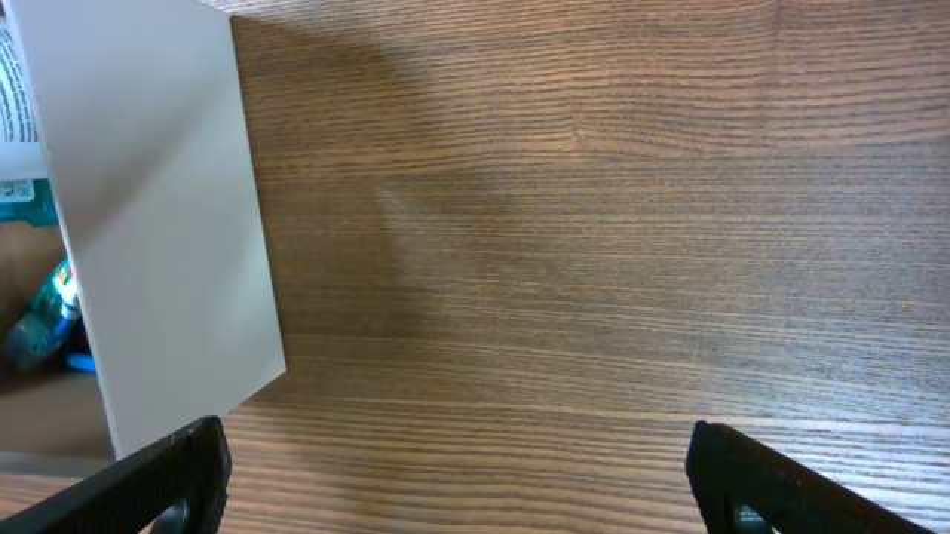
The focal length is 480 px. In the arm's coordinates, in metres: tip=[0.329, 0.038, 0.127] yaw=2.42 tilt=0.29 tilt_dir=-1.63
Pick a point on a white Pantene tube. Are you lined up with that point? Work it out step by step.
White Pantene tube: pixel (31, 168)
Going straight down, the gripper lands at: (525, 281)
Offset right in the image: about -0.162 m
Offset up in the image: about 0.053 m
Image right, in the arm's axes = (cos(yaw), sin(yaw)) = (cos(2.42), sin(2.42)) = (-0.751, 0.661)
Image up, in the arm's axes = (-sin(yaw), cos(yaw)) = (-0.661, -0.751)
Move = offset right * image right + offset up * image up = -0.162 * (-0.751, 0.661) + 0.053 * (-0.661, -0.751) = (0.087, -0.147) m
Goal = tip + move = (0.329, 0.038) + (0.087, -0.147) = (0.416, -0.109) m
Distance to move = sqrt(0.087^2 + (-0.147)^2) = 0.171 m
Lined up (within 0.02 m)? 0.171 >= 0.02, so no
